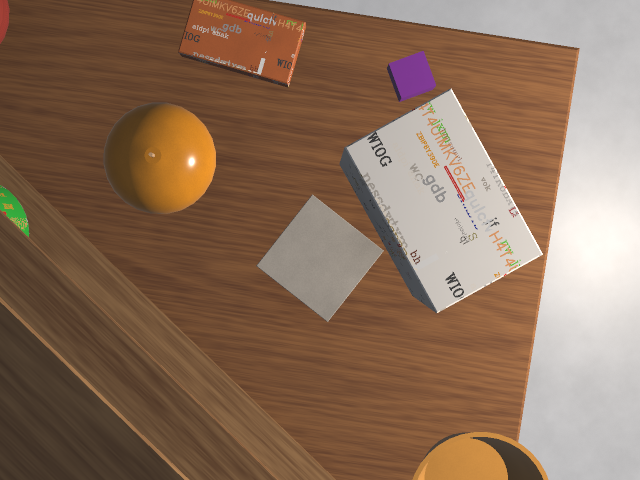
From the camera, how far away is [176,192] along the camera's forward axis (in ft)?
2.483

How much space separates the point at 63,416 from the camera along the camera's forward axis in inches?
19.76

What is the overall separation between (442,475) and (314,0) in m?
0.888

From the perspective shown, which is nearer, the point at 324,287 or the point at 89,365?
the point at 89,365

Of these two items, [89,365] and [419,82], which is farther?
[419,82]

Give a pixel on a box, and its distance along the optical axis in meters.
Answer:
[243, 39], 0.790 meters

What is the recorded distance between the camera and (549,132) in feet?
2.671

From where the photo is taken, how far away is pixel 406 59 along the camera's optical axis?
789mm

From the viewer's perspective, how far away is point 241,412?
31.87 inches

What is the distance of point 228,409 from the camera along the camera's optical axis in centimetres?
80.9

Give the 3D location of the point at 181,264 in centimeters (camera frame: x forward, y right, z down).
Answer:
(81.5, -9.4, 1.7)

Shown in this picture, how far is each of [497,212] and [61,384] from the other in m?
0.260

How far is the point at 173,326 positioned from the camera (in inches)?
31.85

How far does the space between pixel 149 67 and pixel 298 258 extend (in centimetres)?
17.4

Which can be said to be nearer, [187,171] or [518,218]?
[518,218]

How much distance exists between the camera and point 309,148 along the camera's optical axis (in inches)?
32.05

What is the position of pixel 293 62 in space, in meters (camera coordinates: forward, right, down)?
(0.791, -0.018, -0.117)

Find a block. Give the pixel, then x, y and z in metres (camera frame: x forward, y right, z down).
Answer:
(411, 76), at (0.789, 0.060, -0.108)

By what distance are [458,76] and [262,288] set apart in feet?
0.645
